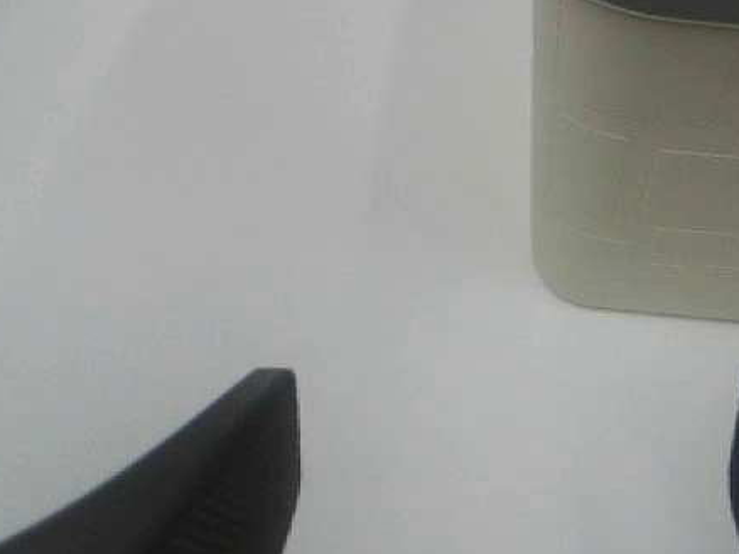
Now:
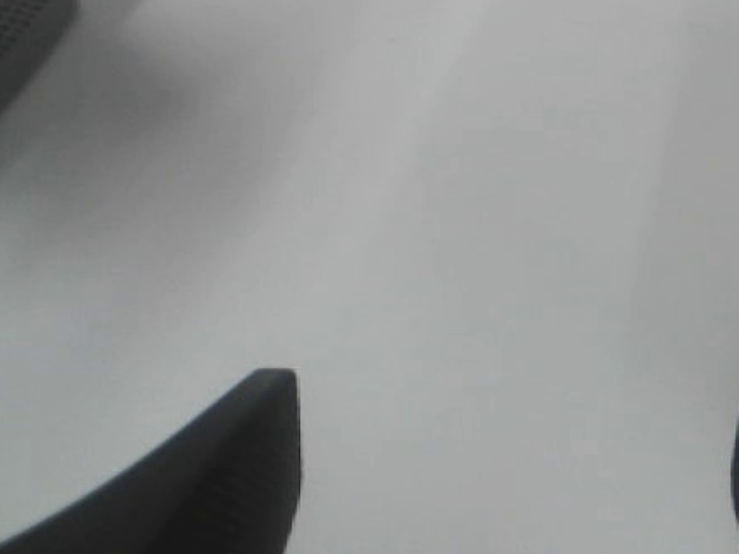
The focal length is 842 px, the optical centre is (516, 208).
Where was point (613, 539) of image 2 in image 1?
[363, 388]
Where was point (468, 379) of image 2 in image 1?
[208, 258]
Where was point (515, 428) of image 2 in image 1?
[261, 299]
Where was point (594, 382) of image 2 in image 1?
[342, 249]
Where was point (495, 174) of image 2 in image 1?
[230, 56]
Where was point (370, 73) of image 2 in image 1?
out of view
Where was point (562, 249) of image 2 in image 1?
[306, 126]
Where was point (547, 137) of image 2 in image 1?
[286, 18]
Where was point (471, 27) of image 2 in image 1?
out of view
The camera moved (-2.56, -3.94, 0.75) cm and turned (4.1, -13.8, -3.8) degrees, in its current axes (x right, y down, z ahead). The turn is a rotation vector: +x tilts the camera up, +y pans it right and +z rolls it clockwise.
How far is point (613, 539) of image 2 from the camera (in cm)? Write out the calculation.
In image 1: (363, 388)
Lens distortion: small
Without the rotation = (363, 388) rotated by (-4.1, 13.8, 3.8) degrees = (553, 445)
Parallax in y = 445 - 539 = -94 px
Pixels from centre = 445 - 208 = 237 px
Depth = (focal length · move down - pixels from centre · move ahead) / parallax = (842 · (-3.94) - 237 · 0.75) / (-94) = (-3317.48 - 177.75) / (-94) = -3495.23 / (-94) = 37.2 cm
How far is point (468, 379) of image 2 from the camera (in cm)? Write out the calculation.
In image 1: (208, 258)
Lens distortion: small
Without the rotation = (208, 258) rotated by (-4.1, 13.8, 3.8) degrees = (418, 302)
Parallax in y = 302 - 379 = -77 px
Pixels from centre = 302 - 208 = 94 px
Depth = (focal length · move down - pixels from centre · move ahead) / parallax = (842 · (-3.94) - 94 · 0.75) / (-77) = (-3317.48 - 70.5) / (-77) = -3387.98 / (-77) = 44.0 cm
